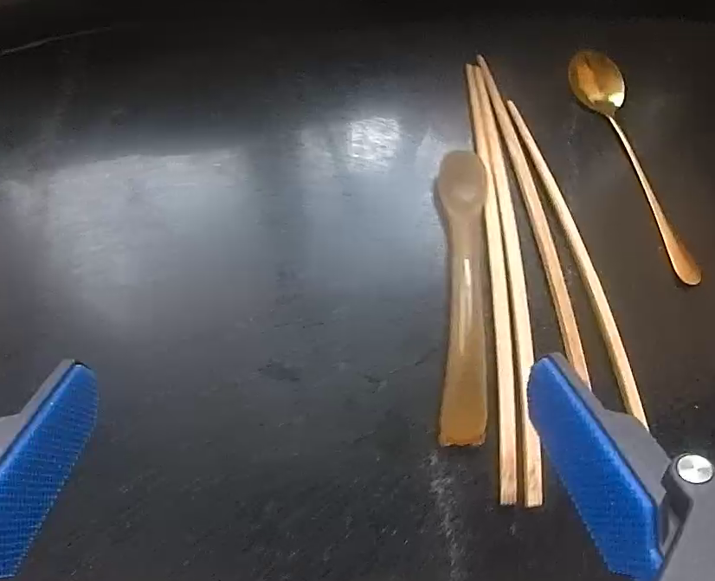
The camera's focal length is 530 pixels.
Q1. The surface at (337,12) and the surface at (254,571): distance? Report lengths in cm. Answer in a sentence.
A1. Between the surface at (337,12) and the surface at (254,571), the distance is 32.2 centimeters.

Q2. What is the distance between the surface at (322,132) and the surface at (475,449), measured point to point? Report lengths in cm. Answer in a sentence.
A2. The direct distance between the surface at (322,132) and the surface at (475,449) works out to 17.8 centimeters.

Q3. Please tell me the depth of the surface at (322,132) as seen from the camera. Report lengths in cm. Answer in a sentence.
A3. Measured from the camera, the surface at (322,132) is 27.6 centimeters away.

